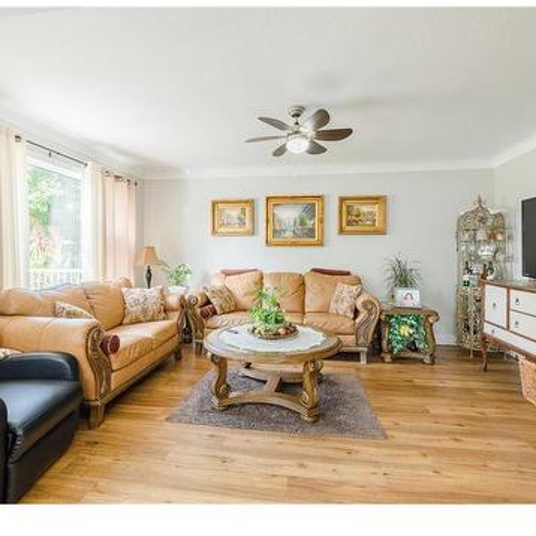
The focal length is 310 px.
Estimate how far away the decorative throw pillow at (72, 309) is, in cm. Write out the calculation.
Opposite edges: (54, 312), (94, 317)
True size ≈ 31.6 cm
Size in pixels = √((94 - 54)² + (317 - 312)²) = 40 px
Distance from the camera = focal length · true size / size in pixels = 310 · 31.6 / 40 = 244.9 cm
